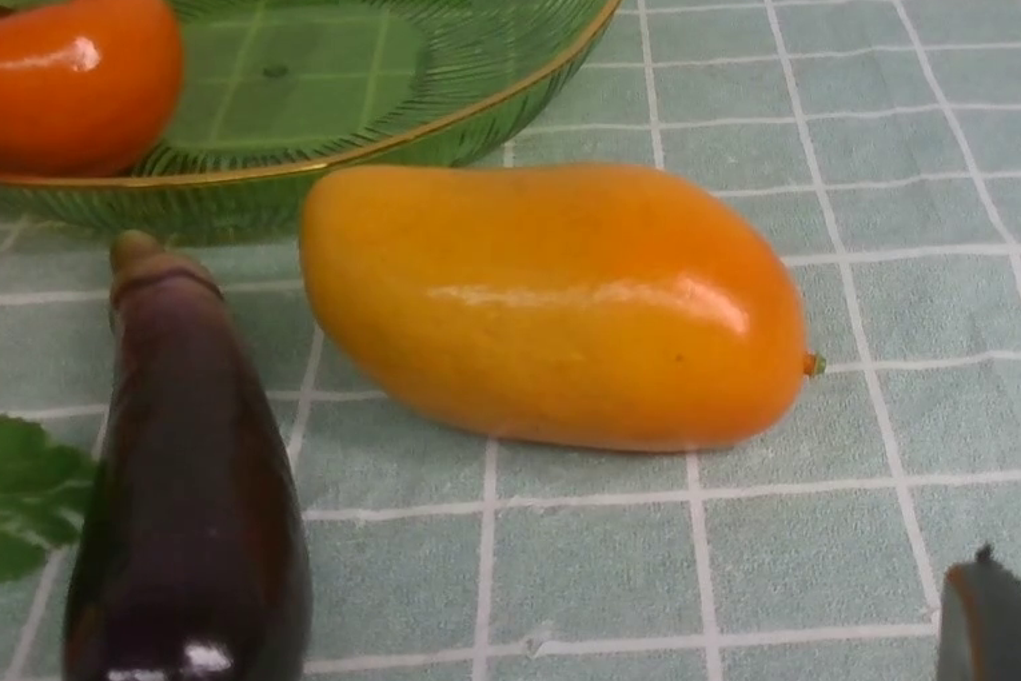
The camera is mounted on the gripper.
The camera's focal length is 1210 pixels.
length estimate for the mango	11 cm.
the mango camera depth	25 cm.
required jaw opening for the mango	6 cm.
